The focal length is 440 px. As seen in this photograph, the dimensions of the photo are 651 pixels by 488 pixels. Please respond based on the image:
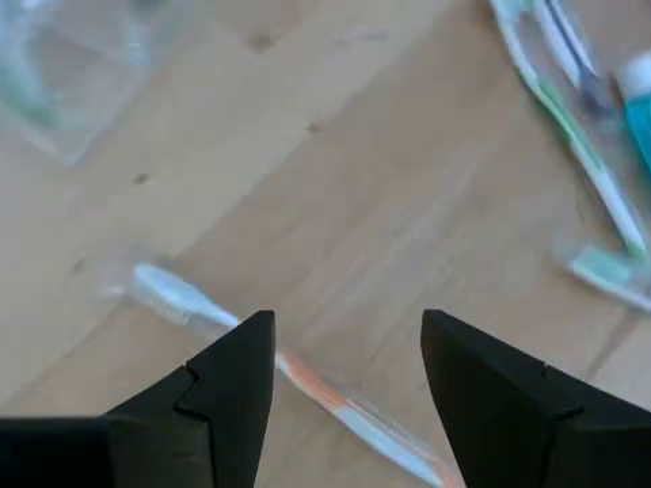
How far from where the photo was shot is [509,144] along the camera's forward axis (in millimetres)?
239

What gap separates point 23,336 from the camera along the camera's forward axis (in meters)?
0.17

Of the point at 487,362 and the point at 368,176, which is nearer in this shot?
the point at 487,362

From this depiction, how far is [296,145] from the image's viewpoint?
0.696ft

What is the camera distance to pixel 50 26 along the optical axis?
0.19 meters

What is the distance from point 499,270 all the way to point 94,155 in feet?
0.66

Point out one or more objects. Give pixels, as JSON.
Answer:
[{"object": "orange-and-white toothbrush", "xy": [282, 362]}]

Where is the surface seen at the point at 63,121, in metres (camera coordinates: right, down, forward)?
(-0.116, -0.054, 0.188)

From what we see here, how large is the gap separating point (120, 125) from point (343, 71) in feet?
0.37

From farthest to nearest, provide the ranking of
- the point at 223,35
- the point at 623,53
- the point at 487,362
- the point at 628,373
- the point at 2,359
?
the point at 623,53 → the point at 628,373 → the point at 223,35 → the point at 2,359 → the point at 487,362

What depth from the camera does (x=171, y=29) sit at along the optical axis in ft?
0.68

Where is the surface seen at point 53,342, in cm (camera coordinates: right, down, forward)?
(-11.3, 4.1, 17.6)

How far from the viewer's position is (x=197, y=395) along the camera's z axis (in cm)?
6.4

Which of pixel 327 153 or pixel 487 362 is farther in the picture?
pixel 327 153

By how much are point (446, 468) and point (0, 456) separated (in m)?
0.21

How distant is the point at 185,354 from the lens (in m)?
0.19

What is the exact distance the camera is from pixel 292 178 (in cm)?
20.9

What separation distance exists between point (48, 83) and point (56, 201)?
54 millimetres
